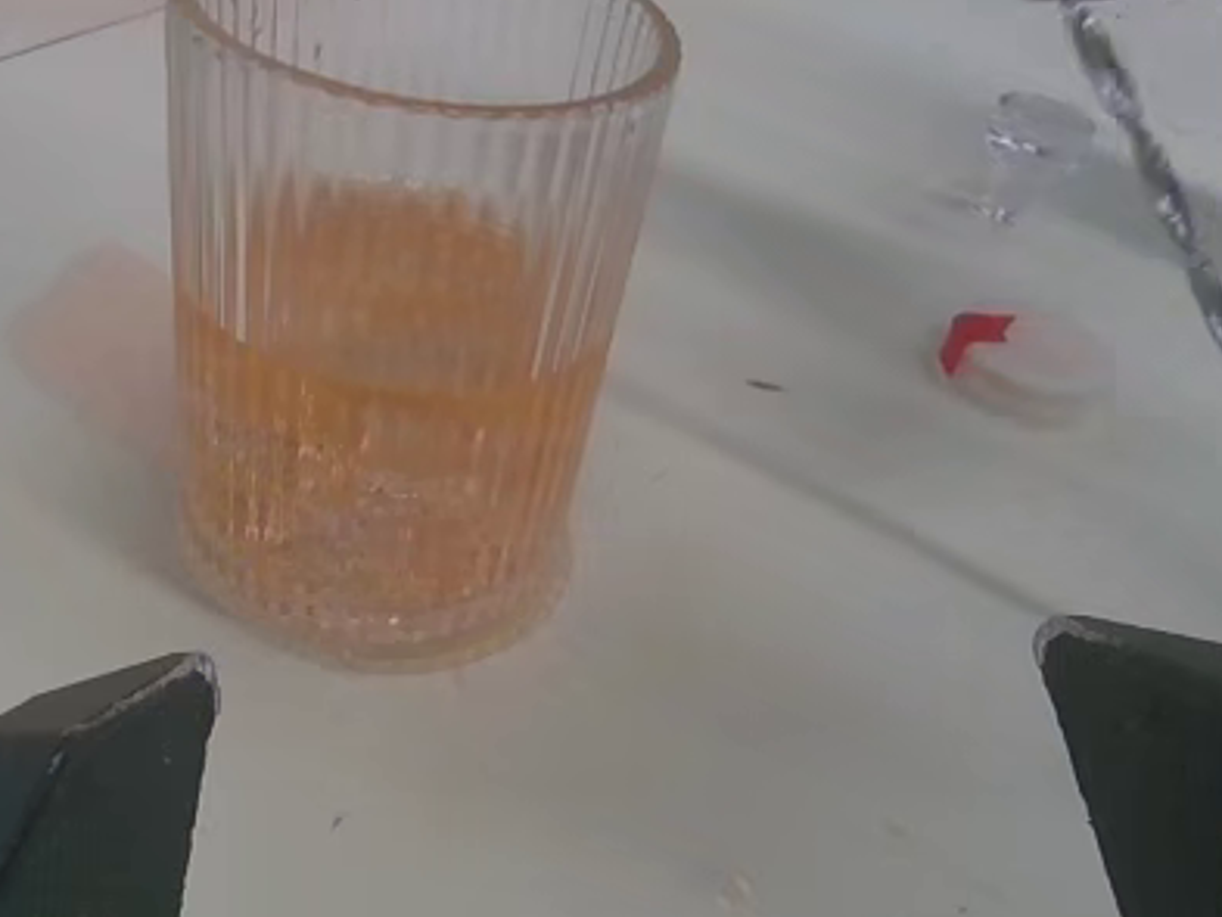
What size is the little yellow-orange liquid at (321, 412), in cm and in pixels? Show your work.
Physical size ≈ 6.3 cm
Edges: (181, 386), (578, 462)
Apparent size = √((578 - 181)² + (462 - 386)²) = 404 px
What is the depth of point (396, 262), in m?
0.157
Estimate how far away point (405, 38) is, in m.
0.193
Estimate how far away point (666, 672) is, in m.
0.211
